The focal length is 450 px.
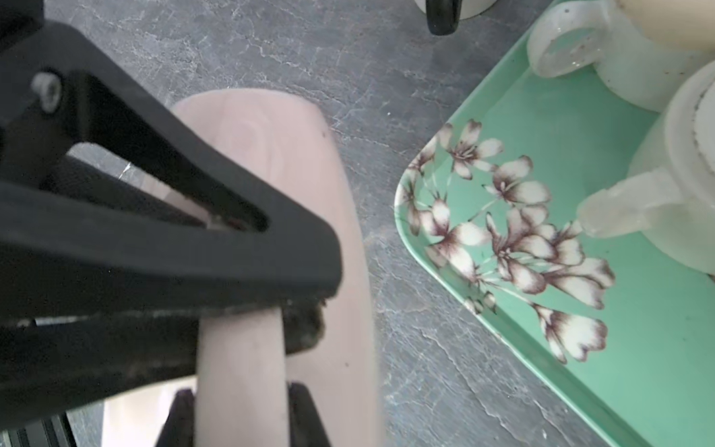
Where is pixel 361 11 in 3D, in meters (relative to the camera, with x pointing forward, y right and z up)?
(0.381, 0.003, 0.171)

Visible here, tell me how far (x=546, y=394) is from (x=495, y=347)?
3.1 cm

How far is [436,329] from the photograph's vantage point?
12.60 inches

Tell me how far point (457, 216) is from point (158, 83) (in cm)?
31.0

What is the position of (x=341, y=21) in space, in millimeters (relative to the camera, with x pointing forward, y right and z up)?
(384, -14, 165)

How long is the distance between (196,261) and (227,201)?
0.065ft

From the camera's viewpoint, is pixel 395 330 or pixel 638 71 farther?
pixel 395 330

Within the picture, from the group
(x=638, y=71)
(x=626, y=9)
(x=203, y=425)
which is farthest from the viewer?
(x=638, y=71)

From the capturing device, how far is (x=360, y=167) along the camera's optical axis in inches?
13.92

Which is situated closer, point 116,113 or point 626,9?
point 116,113

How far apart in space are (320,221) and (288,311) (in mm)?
17

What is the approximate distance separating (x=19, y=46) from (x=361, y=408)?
0.10 m

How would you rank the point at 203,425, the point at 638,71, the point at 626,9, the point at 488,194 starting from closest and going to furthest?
1. the point at 203,425
2. the point at 626,9
3. the point at 638,71
4. the point at 488,194

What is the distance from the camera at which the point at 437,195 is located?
13.11 inches

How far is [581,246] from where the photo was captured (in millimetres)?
308

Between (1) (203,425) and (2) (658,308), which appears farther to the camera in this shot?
(2) (658,308)

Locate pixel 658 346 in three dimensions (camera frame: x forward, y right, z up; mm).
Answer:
(292, 147, -55)

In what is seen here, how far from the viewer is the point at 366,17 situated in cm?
37.9

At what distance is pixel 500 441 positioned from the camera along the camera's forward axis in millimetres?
302

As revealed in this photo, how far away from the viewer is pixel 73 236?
0.06 metres

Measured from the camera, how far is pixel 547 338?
0.30 metres

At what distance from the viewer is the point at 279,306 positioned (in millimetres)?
80

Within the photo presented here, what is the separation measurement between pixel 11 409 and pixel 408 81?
0.34 metres
